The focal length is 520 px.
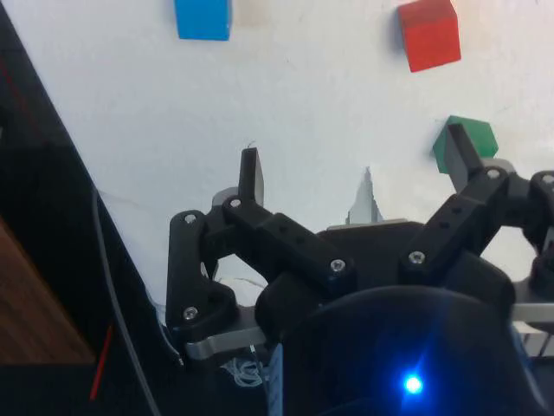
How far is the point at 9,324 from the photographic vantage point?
1.062 metres

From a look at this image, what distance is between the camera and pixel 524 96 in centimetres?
60.0

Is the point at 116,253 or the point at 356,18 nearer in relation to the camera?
the point at 356,18

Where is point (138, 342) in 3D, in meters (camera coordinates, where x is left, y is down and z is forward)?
(0.316, 0.281, 1.187)

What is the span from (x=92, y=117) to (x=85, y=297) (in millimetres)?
764

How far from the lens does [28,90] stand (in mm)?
1623

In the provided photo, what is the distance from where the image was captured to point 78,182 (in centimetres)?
159.7

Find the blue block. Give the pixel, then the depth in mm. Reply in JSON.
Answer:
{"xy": [202, 19], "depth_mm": 497}

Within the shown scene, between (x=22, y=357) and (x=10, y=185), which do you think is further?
(x=10, y=185)

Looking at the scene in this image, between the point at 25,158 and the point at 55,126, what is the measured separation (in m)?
0.137

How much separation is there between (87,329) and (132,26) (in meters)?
0.881

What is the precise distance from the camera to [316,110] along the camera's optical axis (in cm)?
62.3

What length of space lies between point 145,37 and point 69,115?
15.4cm

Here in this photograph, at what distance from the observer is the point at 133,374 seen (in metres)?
1.159

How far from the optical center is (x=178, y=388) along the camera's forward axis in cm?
112.3

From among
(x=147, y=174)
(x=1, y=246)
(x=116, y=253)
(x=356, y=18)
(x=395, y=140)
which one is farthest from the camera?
(x=116, y=253)

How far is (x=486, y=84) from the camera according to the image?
591mm

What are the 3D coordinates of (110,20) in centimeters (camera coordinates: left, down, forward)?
(17.5, -20.5, 55.3)
